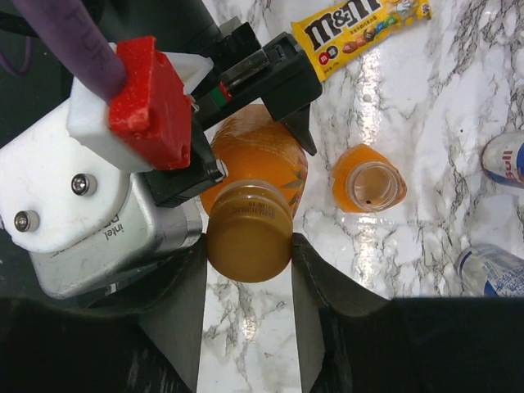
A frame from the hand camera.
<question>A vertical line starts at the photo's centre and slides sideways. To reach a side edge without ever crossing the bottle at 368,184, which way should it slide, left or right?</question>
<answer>left</answer>
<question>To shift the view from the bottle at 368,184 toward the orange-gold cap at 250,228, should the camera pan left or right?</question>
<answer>left</answer>
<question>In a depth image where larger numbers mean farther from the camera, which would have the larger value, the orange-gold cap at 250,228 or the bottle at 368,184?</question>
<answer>the bottle</answer>
